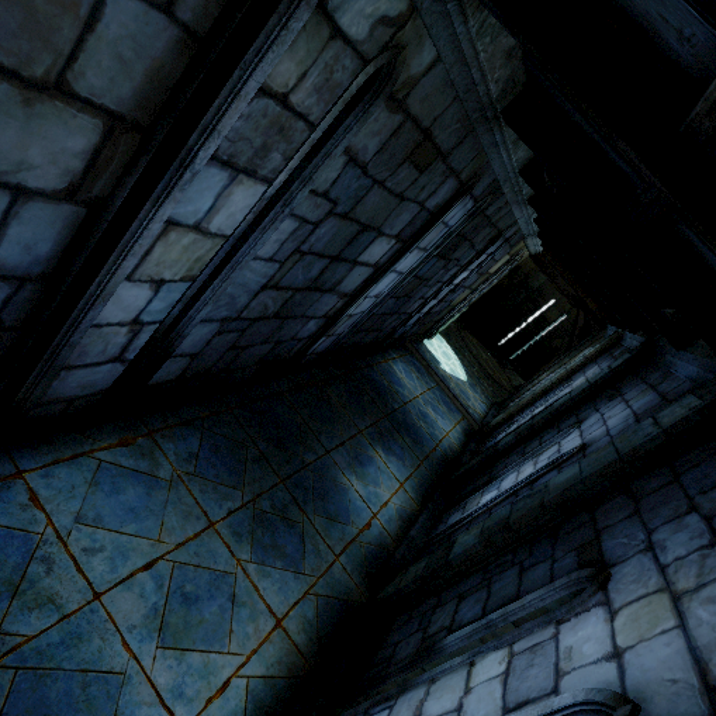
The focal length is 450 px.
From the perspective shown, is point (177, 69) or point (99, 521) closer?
point (177, 69)

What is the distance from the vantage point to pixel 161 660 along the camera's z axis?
10.2 ft

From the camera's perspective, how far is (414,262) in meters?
6.50

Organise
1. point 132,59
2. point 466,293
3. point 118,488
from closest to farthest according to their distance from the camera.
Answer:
point 132,59
point 118,488
point 466,293

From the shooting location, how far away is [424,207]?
5.03 metres

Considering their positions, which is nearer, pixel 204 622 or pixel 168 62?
pixel 168 62

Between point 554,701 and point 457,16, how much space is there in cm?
364

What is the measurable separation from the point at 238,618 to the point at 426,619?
1.60 m

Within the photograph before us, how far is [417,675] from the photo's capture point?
3.20 meters

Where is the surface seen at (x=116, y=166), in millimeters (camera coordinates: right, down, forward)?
(-1120, -885, 2175)

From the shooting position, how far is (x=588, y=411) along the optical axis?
6.22 metres

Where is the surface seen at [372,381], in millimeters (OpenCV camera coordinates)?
(291, 481, 8788)

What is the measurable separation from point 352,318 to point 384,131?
3647 millimetres

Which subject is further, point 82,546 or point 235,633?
point 235,633

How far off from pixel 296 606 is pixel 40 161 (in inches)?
154

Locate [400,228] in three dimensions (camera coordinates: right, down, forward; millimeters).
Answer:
(483, -1442, 5095)

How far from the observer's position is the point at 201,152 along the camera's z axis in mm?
2411

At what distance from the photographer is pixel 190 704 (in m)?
3.05

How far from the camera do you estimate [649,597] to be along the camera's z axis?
2.15 m

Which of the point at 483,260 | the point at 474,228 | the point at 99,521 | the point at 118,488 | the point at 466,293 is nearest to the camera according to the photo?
the point at 99,521

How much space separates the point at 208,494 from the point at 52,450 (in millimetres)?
1344

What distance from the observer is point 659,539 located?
2.51 metres

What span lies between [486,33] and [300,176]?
1.47 metres
